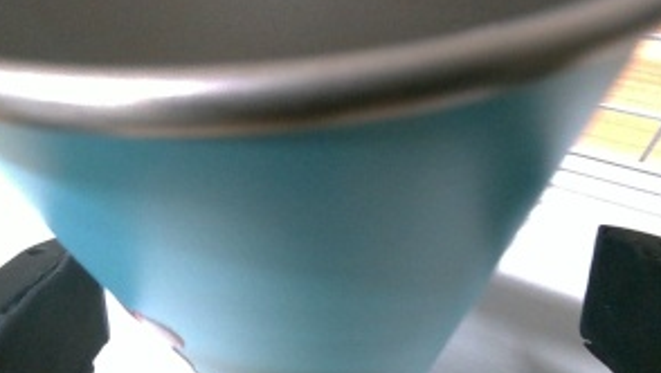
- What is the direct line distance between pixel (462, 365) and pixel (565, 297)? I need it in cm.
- 4.1 cm.
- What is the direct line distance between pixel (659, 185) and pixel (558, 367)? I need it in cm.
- 9.2 cm.
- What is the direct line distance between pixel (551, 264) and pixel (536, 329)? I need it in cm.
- 2.5 cm.
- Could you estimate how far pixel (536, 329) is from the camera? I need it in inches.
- 5.7 in.
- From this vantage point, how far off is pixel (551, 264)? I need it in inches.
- 6.3 in.
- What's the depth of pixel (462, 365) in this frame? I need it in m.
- 0.137 m.
